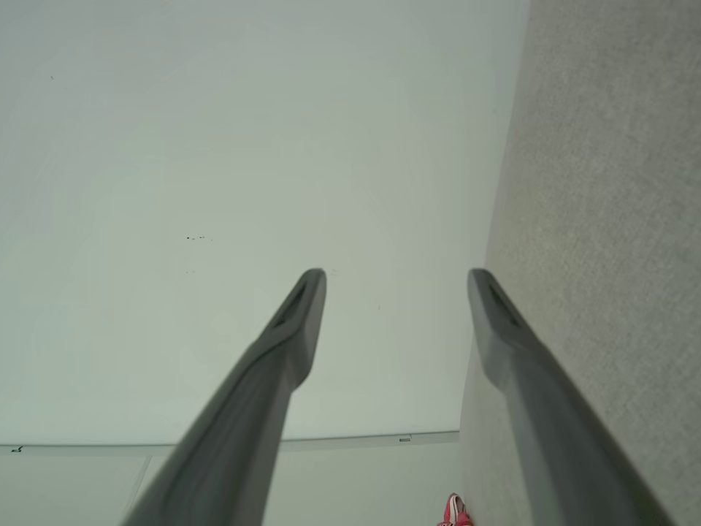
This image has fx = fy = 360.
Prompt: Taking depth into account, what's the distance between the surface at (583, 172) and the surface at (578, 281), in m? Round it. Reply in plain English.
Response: The distance separating the surface at (583, 172) and the surface at (578, 281) is roughly 0.07m.

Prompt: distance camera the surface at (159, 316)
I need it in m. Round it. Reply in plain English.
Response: The distance from the camera to the surface at (159, 316) is 0.82m.

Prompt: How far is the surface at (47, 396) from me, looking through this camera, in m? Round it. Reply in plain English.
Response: Seen from the camera, the surface at (47, 396) lies at a depth of 1.01m.

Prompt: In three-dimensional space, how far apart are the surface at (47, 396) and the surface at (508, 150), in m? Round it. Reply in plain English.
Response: The actual distance between the surface at (47, 396) and the surface at (508, 150) is close to 1.27m.

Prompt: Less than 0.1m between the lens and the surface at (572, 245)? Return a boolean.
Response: False

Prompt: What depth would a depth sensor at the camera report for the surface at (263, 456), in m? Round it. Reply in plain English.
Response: In this image, the depth of the surface at (263, 456) is roughly 0.07m.

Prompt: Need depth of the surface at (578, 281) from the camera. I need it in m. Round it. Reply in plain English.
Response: The surface at (578, 281) appears at a camera distance of 0.21m.

